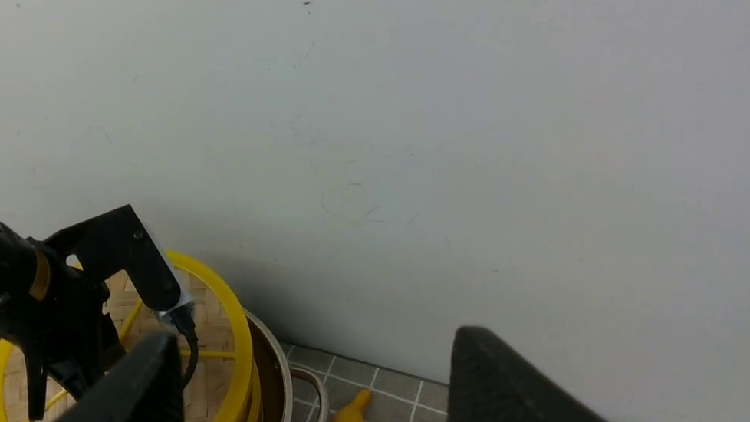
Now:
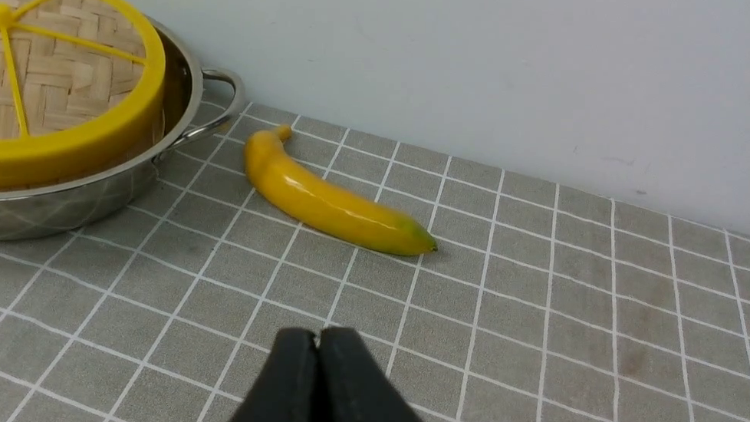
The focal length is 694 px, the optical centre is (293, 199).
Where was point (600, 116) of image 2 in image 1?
[647, 387]
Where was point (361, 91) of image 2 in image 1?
[429, 353]
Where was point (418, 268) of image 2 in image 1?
out of view
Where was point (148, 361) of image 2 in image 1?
out of view
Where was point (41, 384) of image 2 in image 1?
out of view
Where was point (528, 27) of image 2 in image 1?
[571, 324]
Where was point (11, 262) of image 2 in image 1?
out of view
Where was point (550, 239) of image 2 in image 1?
out of view
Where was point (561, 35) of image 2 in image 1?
[602, 331]
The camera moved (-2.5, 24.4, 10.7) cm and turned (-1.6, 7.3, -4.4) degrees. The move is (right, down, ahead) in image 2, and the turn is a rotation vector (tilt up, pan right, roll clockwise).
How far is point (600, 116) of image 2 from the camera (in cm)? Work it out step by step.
Match in image 1: (647, 387)
Lens distortion: small
With the camera's turn undone = (647, 387) rotated by (1.6, -7.3, 4.4) degrees = (526, 379)
Shift in y = 379 - 116 = 263 px
Pixels from centre = 379 - 199 = 180 px
Depth = (focal length * move down - pixels from centre * move ahead) / shift = (694 * 24.4 - 180 * 10.7) / 263 = (16933.6 - 1926) / 263 = 15007.6 / 263 = 57.1 cm
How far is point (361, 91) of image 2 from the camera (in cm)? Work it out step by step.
Match in image 1: (429, 353)
Lens distortion: small
With the camera's turn undone = (429, 353) rotated by (1.6, -7.3, 4.4) degrees = (327, 337)
Shift in y = 337 - 91 = 246 px
Pixels from centre = 337 - 199 = 138 px
Depth = (focal length * move down - pixels from centre * move ahead) / shift = (694 * 24.4 - 138 * 10.7) / 246 = (16933.6 - 1476.6) / 246 = 15457 / 246 = 62.8 cm
